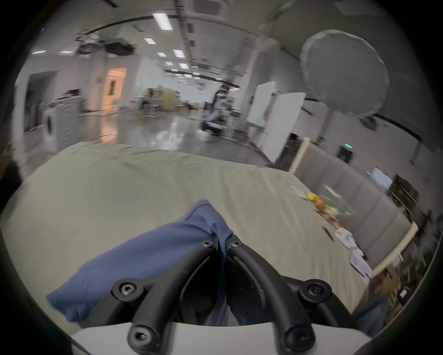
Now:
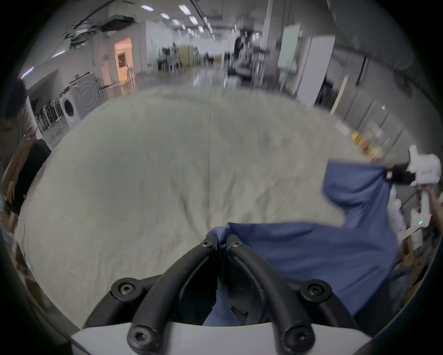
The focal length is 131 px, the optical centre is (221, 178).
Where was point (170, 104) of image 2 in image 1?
[120, 178]
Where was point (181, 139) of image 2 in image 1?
[116, 231]
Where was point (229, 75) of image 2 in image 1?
[203, 127]
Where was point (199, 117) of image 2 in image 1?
[138, 204]
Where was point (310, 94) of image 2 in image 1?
[276, 149]
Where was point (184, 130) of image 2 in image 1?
[121, 220]
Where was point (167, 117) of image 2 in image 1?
[112, 198]
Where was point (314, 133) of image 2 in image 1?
[255, 215]
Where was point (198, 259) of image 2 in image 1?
on the gripper
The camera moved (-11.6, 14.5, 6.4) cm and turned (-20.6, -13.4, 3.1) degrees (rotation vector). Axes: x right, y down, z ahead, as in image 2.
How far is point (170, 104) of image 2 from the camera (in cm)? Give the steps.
Match in image 1: (120, 178)
Lens distortion: too large to triangulate
Depth by eye ≈ 45.7 cm
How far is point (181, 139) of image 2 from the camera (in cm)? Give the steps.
Match in image 1: (116, 231)
Lens distortion: too large to triangulate
Depth by eye ≈ 31.0 cm
